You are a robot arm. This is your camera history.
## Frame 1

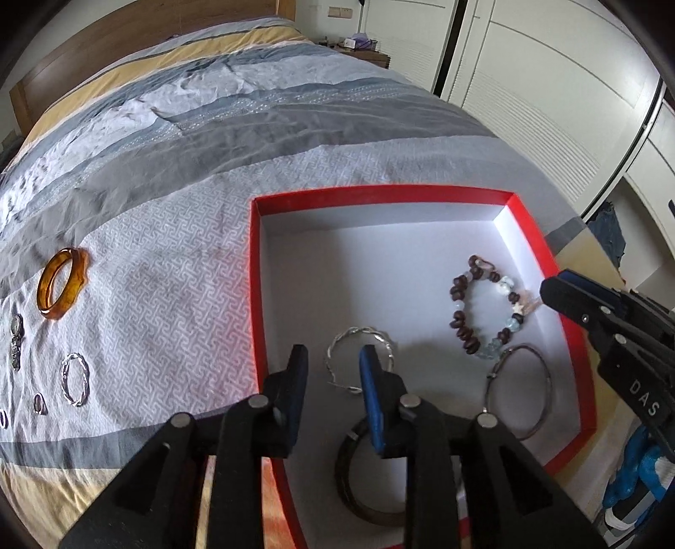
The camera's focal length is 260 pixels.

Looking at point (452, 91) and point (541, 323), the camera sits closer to point (541, 323).
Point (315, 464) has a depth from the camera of 11.1 cm.
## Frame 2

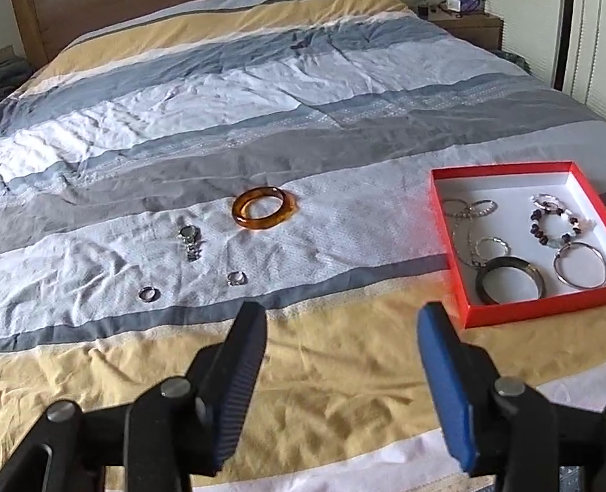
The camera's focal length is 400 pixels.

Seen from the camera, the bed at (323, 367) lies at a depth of 34.5 cm.
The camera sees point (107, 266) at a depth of 46.7 cm.
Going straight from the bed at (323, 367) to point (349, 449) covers 8.0 cm.
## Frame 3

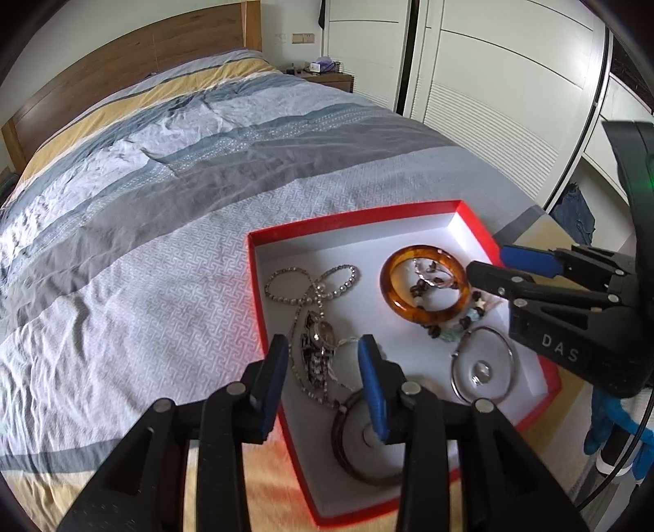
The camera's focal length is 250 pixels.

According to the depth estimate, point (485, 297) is 19.4 cm from the camera.
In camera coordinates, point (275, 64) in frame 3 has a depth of 122.7 cm.
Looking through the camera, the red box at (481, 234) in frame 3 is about 19.9 cm away.
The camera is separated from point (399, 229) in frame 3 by 22.6 cm.
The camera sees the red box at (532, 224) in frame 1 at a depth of 15.7 cm.
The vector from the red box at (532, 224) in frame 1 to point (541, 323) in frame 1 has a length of 7.9 cm.
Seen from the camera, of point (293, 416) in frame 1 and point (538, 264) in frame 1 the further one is point (538, 264) in frame 1.
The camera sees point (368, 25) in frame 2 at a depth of 118.7 cm.
